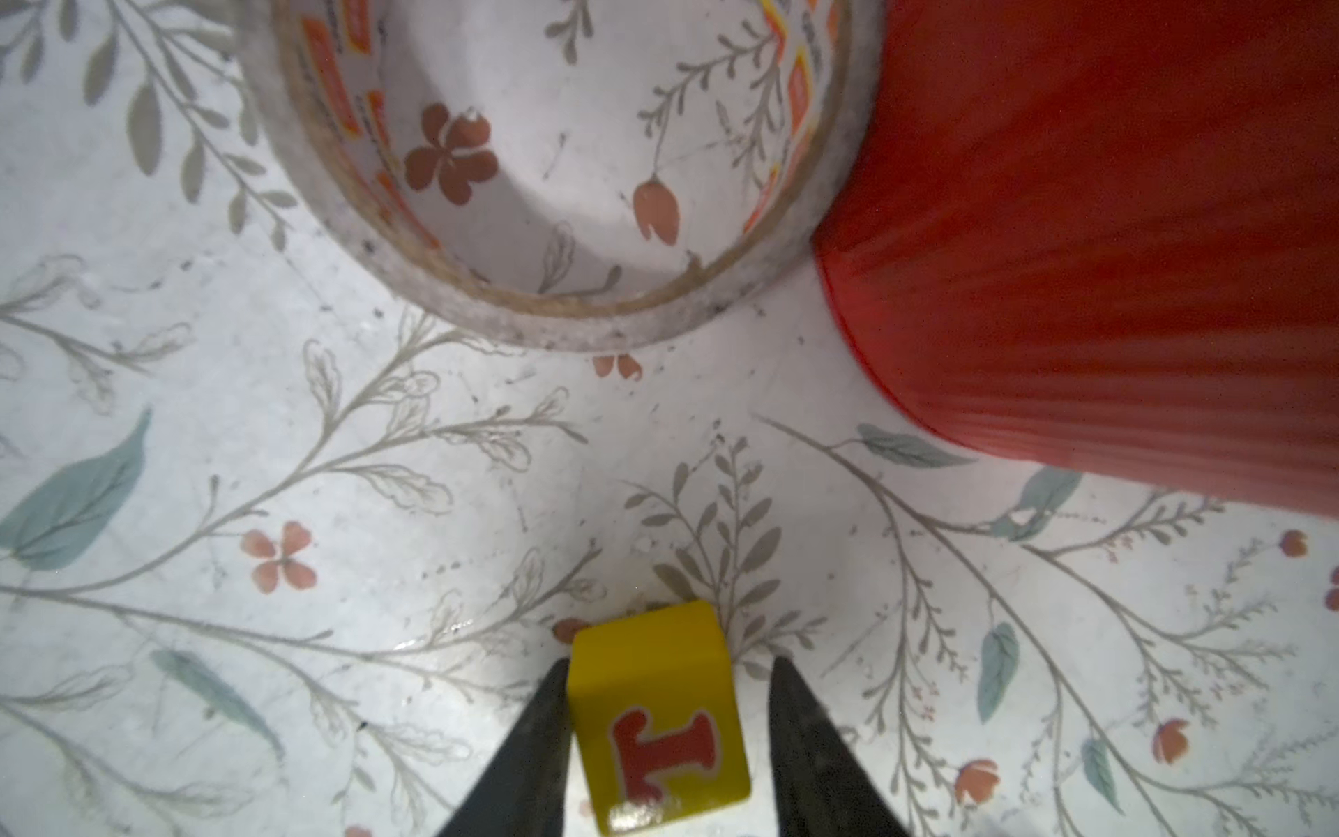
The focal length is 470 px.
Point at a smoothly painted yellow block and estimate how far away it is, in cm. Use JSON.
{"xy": [648, 678], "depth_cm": 8.2}
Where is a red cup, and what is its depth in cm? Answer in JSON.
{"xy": [1076, 242], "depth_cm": 4.7}
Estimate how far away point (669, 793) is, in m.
0.084
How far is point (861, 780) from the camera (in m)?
0.066
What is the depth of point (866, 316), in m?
0.088
